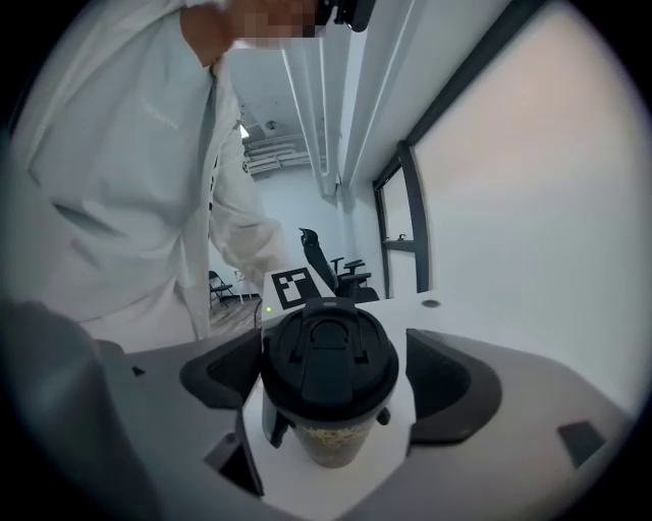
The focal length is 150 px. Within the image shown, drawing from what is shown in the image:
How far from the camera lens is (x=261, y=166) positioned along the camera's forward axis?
9.016ft

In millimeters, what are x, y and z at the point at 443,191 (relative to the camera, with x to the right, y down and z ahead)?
(760, -430, 815)

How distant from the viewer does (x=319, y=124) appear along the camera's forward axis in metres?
1.755

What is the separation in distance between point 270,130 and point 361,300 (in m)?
2.916

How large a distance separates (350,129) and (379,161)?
45.5 centimetres

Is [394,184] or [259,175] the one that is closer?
[394,184]

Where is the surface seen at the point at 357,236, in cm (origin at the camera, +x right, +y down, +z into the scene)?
(48.5, -34.1, 245.5)

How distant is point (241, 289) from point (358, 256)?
2.504 m

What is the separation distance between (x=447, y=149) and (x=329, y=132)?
0.977 meters

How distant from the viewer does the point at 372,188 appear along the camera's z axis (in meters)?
2.013

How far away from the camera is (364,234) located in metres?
2.105

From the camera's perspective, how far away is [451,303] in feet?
1.383

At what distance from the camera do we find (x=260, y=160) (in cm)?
261.6

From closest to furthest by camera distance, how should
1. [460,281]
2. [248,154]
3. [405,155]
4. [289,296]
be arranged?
[289,296]
[460,281]
[405,155]
[248,154]

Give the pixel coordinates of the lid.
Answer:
(327, 355)

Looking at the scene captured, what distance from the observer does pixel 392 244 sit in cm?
177.5

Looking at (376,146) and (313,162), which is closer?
(376,146)

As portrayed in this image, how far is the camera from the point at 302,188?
9.765 feet
